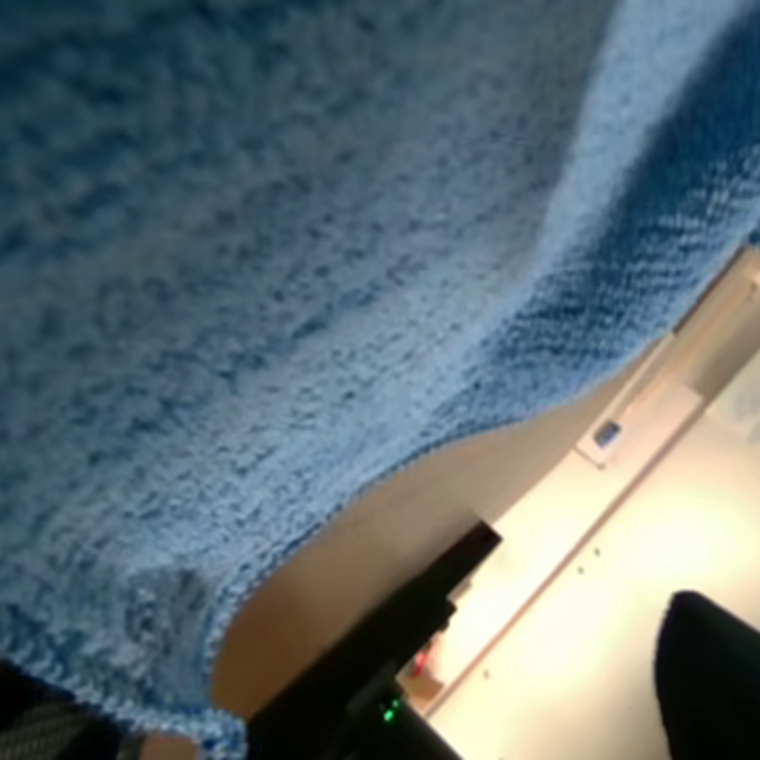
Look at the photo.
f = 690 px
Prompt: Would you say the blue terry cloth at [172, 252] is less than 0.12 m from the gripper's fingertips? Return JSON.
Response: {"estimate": true}

